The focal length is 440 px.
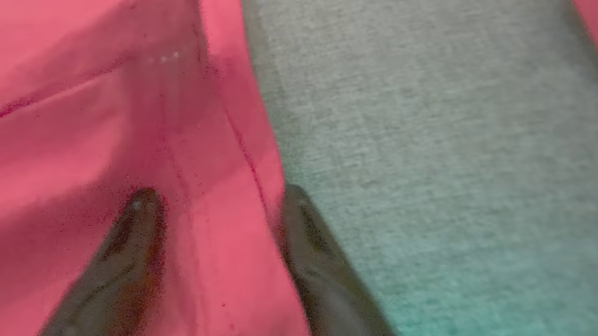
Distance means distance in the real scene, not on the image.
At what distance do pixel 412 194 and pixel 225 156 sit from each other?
43mm

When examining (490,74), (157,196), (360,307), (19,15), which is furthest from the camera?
(19,15)

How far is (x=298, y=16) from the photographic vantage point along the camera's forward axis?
0.449 ft

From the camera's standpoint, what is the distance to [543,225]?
3.96 inches

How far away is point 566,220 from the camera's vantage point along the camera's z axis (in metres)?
0.101

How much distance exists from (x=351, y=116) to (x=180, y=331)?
6.6 centimetres

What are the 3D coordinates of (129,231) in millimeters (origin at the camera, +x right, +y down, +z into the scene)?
(-36, 14, 89)

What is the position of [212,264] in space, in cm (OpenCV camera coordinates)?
(-1.8, 2.0, 9.0)

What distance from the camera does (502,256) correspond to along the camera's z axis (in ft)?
0.319

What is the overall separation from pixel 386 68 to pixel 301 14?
0.033 metres

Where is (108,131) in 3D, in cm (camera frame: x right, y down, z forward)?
(-4.4, -0.9, 9.6)

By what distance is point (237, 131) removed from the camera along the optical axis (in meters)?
0.109

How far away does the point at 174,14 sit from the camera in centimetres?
9.5

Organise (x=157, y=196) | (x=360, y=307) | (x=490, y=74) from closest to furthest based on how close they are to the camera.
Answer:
(x=360, y=307) → (x=157, y=196) → (x=490, y=74)

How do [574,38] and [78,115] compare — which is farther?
[574,38]

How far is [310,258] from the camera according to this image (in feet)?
0.280

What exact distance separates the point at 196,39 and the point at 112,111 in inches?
1.02

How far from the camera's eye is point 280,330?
3.18 inches

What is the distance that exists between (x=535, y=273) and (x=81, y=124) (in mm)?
101

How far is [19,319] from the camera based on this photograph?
0.292 ft

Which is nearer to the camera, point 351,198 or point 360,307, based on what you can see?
point 360,307

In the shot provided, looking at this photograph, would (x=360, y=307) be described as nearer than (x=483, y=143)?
Yes
